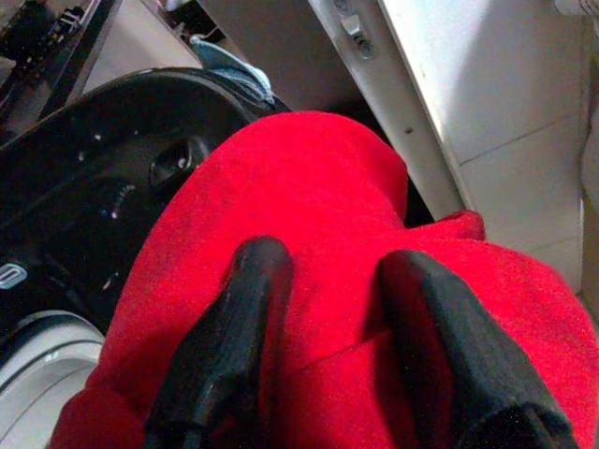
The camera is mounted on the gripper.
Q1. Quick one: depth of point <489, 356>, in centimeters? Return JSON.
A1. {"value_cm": 6}

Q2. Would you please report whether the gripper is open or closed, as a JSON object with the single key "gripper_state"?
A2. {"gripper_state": "open"}

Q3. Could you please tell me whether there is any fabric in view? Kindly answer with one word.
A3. Yes

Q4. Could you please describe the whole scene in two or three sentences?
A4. A large piece of bright red fabric fills the middle of the view, with two dark gripper fingers in front of it. Behind it on the left is a glossy black surface with a rounded edge, with a bit of blue cloth near the top and a white and grey round object at the lower left. On the right there is a pale tiled surface beside a light-coloured strip with a metal fitting.

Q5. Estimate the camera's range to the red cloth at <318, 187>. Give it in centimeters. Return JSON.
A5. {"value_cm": 14}

